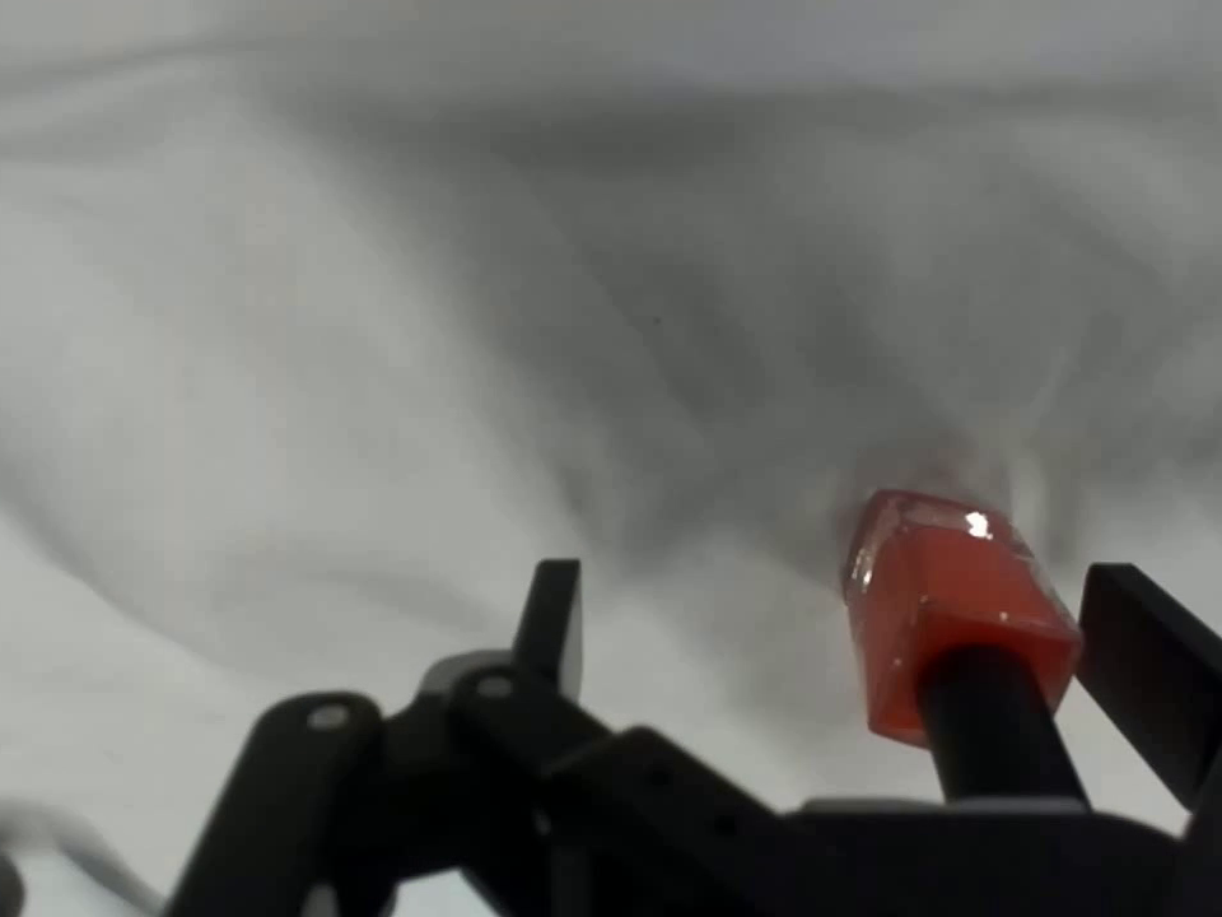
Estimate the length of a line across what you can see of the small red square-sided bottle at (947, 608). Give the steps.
Actual size ≈ 3.4 cm
Edge pixels: (851, 627), (1051, 589)
Size in pixels = sqrt((1051 - 851)^2 + (627 - 589)^2) = 204 px
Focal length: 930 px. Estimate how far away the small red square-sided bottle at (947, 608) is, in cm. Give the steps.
Distance from the camera = focal length * actual size / size in pixels = 930 * 3.4 / 204 = 15.5 cm
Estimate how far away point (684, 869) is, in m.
0.080
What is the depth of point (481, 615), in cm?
19.8
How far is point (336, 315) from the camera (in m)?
0.176
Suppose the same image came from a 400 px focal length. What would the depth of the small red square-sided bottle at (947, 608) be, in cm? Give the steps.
Distance from the camera = focal length * actual size / size in pixels = 400 * 3.4 / 204 = 6.7 cm
